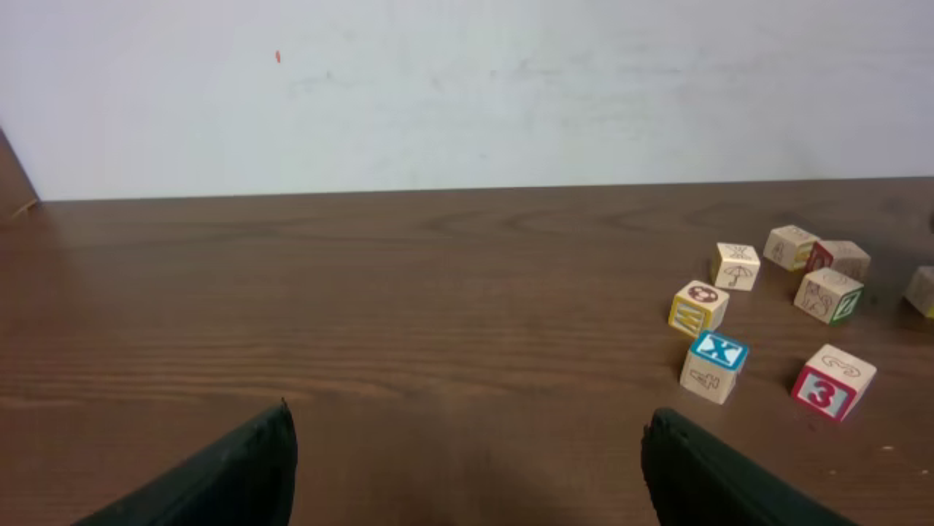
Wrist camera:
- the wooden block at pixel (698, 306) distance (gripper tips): 30.1 cm
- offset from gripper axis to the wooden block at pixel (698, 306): 16.6 cm to the right and 10.7 cm down
